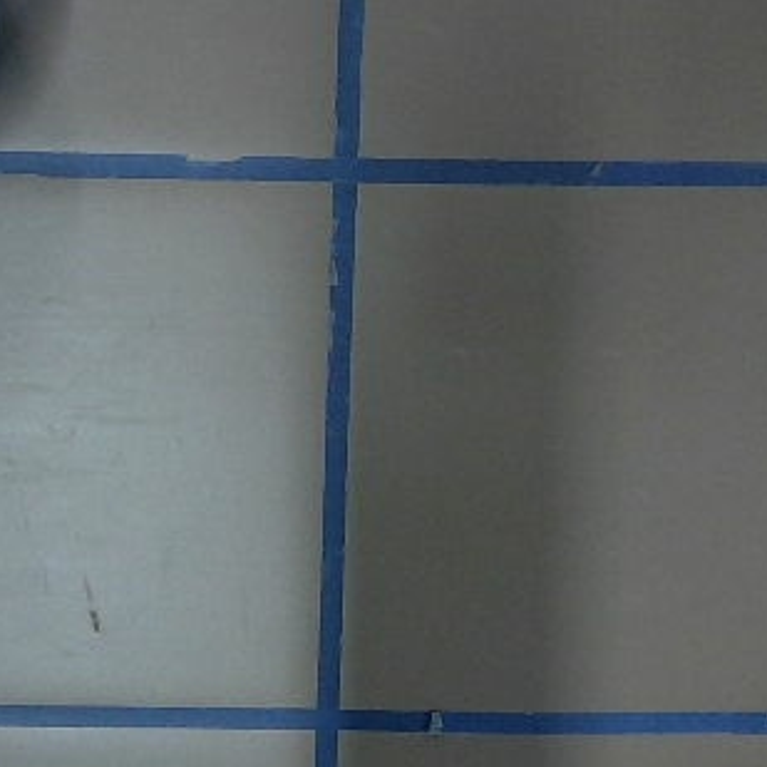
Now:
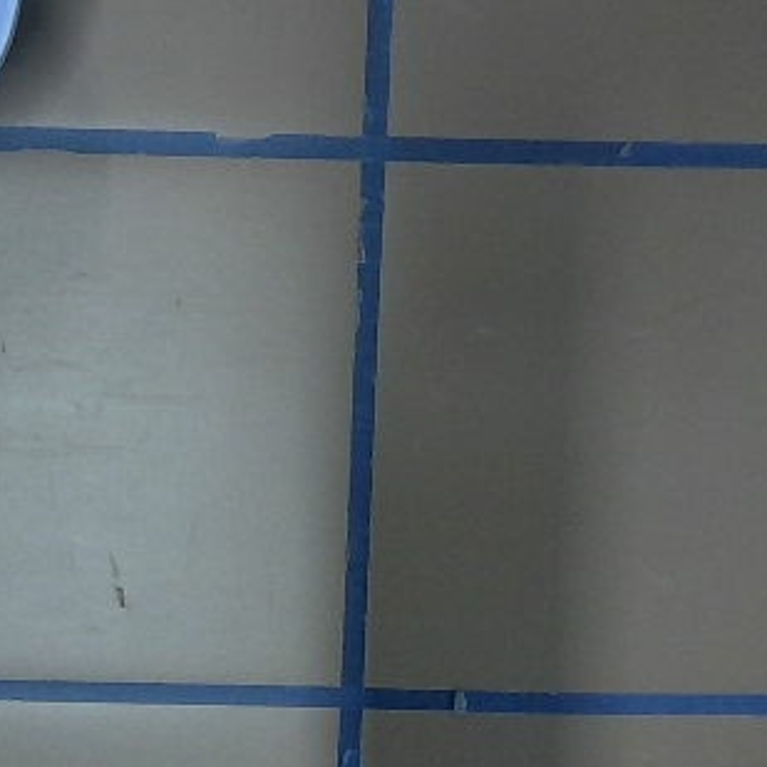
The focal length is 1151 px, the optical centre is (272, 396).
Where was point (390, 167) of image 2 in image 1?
[362, 188]
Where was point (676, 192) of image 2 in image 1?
[648, 211]
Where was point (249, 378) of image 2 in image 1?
[223, 400]
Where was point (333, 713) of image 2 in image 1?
[309, 735]
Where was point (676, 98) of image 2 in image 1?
[647, 117]
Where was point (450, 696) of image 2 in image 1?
[427, 717]
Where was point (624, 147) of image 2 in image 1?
[595, 167]
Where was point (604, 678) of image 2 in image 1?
[582, 698]
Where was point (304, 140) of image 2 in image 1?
[275, 162]
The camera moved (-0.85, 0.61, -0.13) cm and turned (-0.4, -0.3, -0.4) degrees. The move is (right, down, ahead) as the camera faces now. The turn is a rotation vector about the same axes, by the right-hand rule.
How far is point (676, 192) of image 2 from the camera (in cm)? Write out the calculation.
Same point in image 1: (648, 211)
Lens distortion: small
Corrected for the turn = (648, 211) rotated by (0.4, 0.3, 0.4) degrees = (656, 205)
Shift in x = 656 - 676 = -20 px
Pixels from centre = 656 - 272 = 384 px
Depth = (focal length · move right - pixels from centre · move ahead) / shift = (1151 · (-0.85) - 384 · (-0.13)) / (-20) = (-978.35 - (-49.92)) / (-20) = -928.43 / (-20) = 46.4 cm
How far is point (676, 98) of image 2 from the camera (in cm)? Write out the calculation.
Same point in image 1: (647, 117)
Lens distortion: small
Corrected for the turn = (647, 117) rotated by (0.4, 0.3, 0.4) degrees = (656, 111)
Shift in x = 656 - 676 = -20 px
Pixels from centre = 656 - 272 = 384 px
Depth = (focal length · move right - pixels from centre · move ahead) / shift = (1151 · (-0.85) - 384 · (-0.13)) / (-20) = (-978.35 - (-49.92)) / (-20) = -928.43 / (-20) = 46.4 cm
